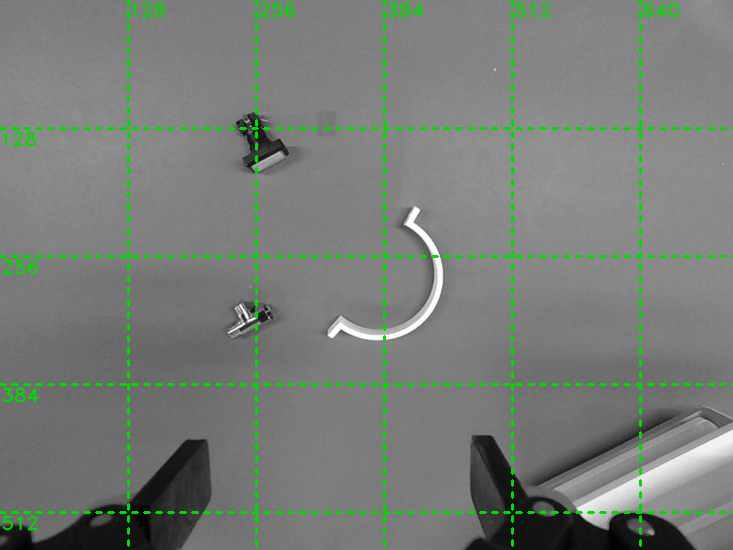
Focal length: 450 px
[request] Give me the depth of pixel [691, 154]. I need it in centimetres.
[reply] about 56.1 cm
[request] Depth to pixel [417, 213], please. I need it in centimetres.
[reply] about 54.5 cm
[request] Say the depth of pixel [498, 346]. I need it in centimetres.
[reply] about 58.9 cm
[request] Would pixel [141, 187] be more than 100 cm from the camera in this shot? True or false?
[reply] false
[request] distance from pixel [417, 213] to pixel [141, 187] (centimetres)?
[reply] about 33.8 cm
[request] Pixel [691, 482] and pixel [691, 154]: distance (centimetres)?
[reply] about 40.6 cm
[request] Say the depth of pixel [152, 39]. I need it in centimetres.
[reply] about 51.2 cm
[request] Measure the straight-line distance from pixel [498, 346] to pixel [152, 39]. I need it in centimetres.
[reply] about 56.7 cm
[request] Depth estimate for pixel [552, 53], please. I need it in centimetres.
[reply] about 53.6 cm
